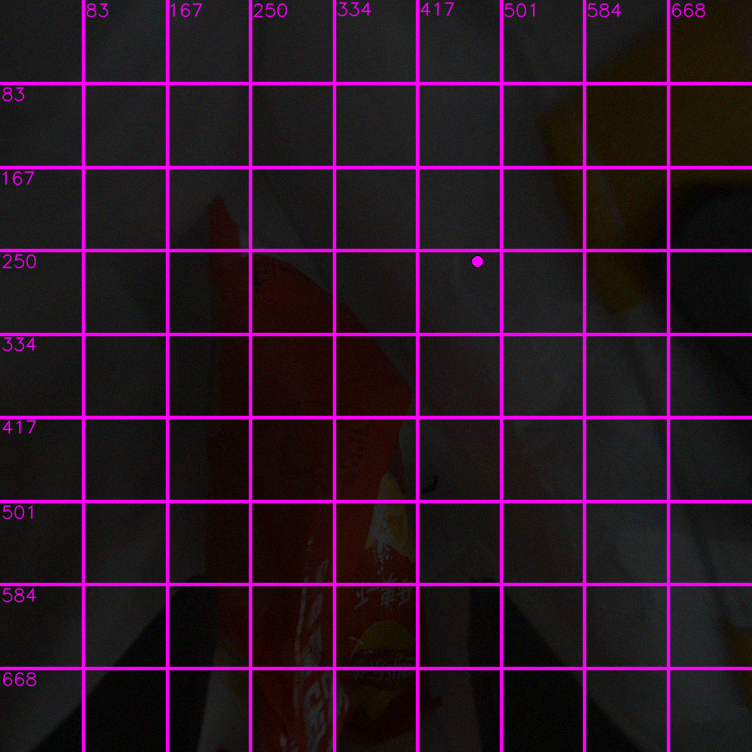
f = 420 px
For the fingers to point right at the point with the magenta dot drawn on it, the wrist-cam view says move up.
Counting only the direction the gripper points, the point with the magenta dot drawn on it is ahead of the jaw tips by 1.2 inches.
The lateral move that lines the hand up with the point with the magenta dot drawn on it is 1.2 inches to the right.
